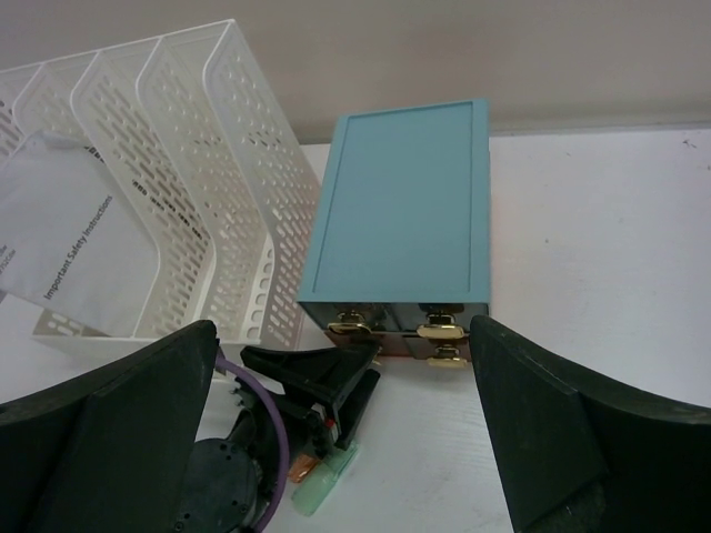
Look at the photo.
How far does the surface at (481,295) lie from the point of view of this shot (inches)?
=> 13.2 inches
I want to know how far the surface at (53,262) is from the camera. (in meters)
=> 0.452 meters
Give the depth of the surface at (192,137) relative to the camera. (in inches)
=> 18.6 inches
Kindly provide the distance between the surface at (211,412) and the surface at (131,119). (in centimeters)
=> 34.7 centimeters
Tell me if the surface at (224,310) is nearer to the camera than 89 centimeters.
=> yes
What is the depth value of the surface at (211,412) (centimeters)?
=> 51.1 centimeters
